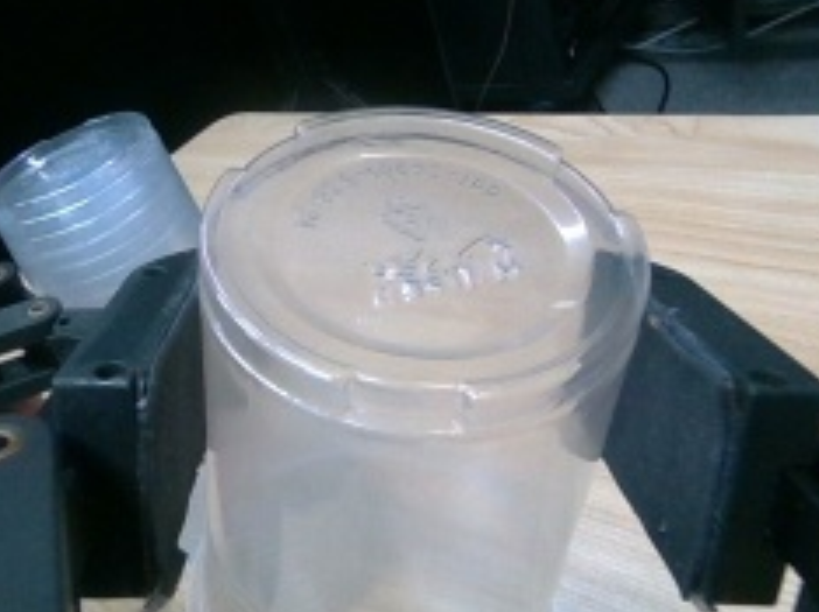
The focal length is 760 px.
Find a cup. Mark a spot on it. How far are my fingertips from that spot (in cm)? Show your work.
Where the fingertips would meet: at (384, 320), depth ≈ 11.2 cm
Cup: at (425, 267), depth ≈ 8.3 cm
Ahead = object depth - fingertip depth = 8.3 - 11.2 = -2.9 cm
Right of the fingertips ≈ 0.2 cm
Down from the fingertips ≈ -0.7 cm
Distance = √(ahead² + right² + down²) = √((-2.9)² + 0.2² + (-0.7)²) = 3.0 cm
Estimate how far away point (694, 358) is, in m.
0.076
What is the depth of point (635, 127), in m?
0.477
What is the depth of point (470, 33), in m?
1.580
